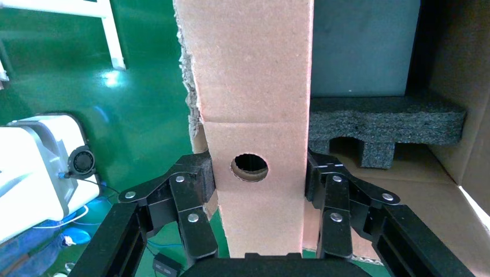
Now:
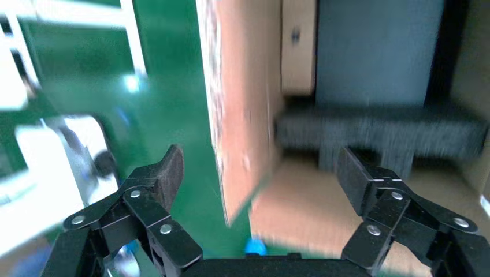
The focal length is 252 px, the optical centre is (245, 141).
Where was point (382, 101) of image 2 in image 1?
[364, 93]
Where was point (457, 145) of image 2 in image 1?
[437, 132]
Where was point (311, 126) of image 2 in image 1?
hidden
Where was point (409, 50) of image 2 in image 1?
[389, 41]
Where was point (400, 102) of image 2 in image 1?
[381, 93]
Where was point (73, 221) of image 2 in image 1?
on the gripper
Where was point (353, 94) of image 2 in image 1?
[336, 86]
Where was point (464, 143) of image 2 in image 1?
[443, 132]
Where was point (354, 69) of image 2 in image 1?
[336, 61]
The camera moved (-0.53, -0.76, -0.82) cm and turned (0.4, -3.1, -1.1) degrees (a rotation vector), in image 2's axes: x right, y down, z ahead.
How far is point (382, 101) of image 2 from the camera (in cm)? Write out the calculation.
Same point in image 1: (364, 93)
Lens distortion: small
Without the rotation = (364, 93) rotated by (-0.4, 3.1, 1.1) degrees = (382, 96)
Parallax in y = 96 − 101 = -5 px, too small to triangulate
Depth ≈ 43.1 cm
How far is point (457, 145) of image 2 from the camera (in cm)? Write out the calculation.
Same point in image 1: (437, 132)
Lens distortion: small
Without the rotation = (437, 132) rotated by (-0.4, 3.1, 1.1) degrees = (460, 137)
Parallax in y = 137 − 145 = -8 px, too small to triangulate
Depth ≈ 33.8 cm
